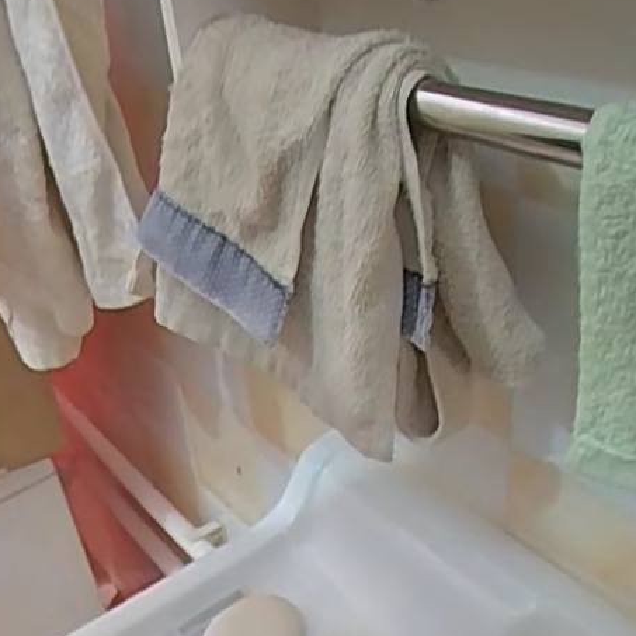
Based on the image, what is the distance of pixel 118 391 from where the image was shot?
1.031 metres

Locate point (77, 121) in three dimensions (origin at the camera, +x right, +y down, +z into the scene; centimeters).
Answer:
(-13.3, -10.9, 46.4)

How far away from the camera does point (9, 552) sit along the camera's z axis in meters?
0.837

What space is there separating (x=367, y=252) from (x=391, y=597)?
269 mm

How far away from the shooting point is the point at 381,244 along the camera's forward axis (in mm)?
325

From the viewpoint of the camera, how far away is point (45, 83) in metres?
0.458

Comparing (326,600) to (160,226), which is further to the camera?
(326,600)

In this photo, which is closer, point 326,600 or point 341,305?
point 341,305

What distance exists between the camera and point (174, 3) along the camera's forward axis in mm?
398

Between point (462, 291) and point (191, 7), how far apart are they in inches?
7.45

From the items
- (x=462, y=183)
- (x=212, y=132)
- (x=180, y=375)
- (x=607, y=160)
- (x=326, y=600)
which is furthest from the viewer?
(x=180, y=375)

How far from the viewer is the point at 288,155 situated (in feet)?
1.118

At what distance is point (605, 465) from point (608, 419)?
17 millimetres

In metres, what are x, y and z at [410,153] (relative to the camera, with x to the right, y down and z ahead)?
(0.035, -0.062, 0.312)

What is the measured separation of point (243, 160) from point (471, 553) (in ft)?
0.909

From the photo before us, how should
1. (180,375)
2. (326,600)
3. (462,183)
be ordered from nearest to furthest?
(462,183)
(326,600)
(180,375)

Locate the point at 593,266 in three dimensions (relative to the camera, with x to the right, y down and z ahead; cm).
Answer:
(8.7, -1.6, 26.1)

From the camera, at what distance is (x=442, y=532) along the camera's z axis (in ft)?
1.688

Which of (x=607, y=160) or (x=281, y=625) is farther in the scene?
(x=281, y=625)

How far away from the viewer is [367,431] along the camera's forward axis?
1.260 ft

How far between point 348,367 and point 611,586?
0.201 metres

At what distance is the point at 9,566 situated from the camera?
2.750ft

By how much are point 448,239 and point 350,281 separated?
43 millimetres
